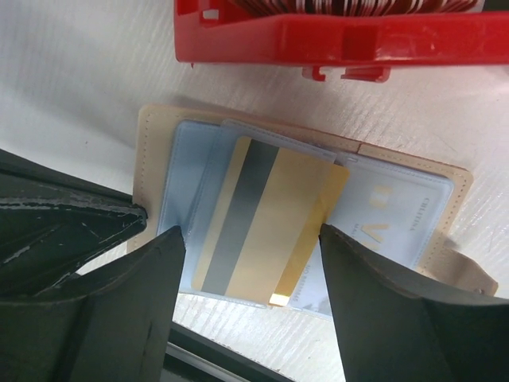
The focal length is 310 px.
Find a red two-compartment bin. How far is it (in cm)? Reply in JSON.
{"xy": [216, 32], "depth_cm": 9.2}
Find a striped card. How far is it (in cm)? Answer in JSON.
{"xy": [280, 192], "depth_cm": 14.9}
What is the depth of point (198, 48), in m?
0.102
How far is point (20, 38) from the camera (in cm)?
14.5
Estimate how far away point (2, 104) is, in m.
0.156
